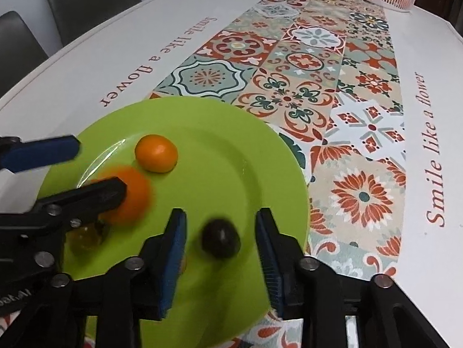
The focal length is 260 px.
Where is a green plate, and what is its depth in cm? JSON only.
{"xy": [234, 168], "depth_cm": 20.5}
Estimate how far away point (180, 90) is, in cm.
29.0
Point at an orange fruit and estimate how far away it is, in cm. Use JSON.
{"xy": [156, 153], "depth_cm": 19.4}
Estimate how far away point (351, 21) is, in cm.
43.3
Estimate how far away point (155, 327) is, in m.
0.12
